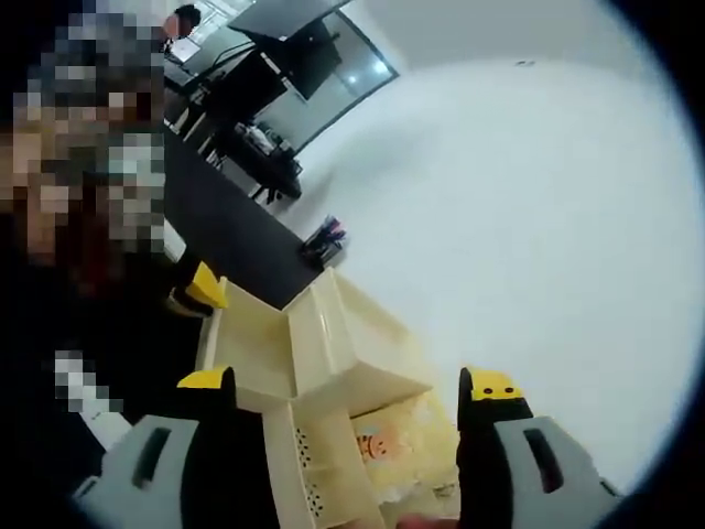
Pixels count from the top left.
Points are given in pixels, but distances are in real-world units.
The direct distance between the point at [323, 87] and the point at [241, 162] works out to 156 centimetres.
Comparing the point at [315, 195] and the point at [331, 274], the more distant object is the point at [315, 195].
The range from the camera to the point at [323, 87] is 192 centimetres.
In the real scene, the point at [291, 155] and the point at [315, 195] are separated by 38 centimetres, point to point.
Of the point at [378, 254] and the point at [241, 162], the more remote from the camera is the point at [241, 162].
